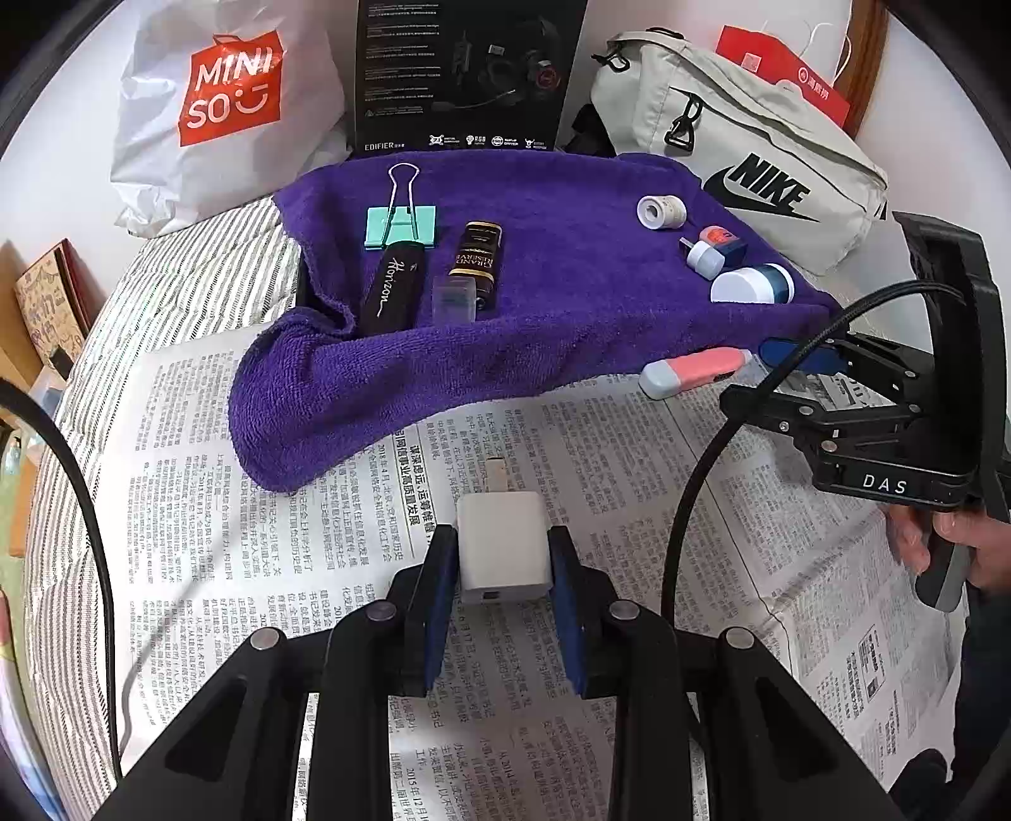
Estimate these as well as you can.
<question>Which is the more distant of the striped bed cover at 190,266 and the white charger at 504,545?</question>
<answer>The striped bed cover.</answer>
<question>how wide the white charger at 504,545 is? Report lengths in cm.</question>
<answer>Maybe 2.6 centimeters.</answer>
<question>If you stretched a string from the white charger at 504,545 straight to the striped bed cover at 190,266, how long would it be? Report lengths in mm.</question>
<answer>About 296 millimeters apart.</answer>
